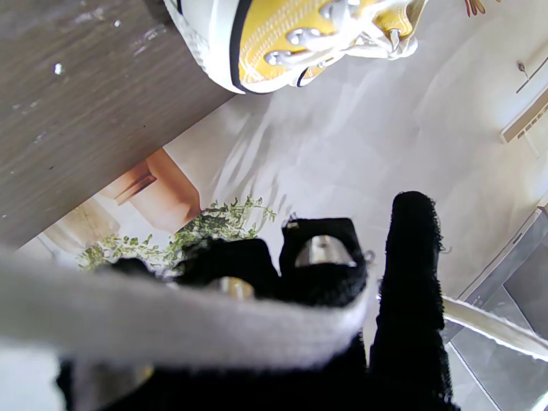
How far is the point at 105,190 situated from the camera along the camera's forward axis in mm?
436

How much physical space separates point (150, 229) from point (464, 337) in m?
0.656

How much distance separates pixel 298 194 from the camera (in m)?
0.521

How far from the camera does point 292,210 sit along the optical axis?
52.3 centimetres

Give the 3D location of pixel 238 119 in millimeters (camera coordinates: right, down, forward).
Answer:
(-53, -130, 478)

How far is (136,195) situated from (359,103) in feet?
1.251

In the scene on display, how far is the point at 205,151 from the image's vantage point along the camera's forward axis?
47.3 centimetres

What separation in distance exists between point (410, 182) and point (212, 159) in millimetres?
354

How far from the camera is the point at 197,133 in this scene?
46.5cm

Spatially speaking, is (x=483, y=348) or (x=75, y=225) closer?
(x=75, y=225)

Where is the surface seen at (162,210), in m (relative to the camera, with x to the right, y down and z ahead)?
(-0.161, 0.007, 0.461)

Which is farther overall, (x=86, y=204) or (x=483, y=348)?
(x=483, y=348)

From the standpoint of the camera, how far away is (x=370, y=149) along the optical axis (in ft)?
1.768

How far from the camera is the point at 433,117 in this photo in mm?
548

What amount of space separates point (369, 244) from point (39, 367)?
1.735 feet

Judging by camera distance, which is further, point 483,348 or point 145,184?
point 483,348

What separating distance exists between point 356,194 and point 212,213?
249 mm

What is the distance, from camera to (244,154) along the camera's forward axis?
49.0 centimetres

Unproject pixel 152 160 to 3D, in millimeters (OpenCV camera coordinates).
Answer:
(-170, -64, 448)

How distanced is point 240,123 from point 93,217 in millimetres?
246

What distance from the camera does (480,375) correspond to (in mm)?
664
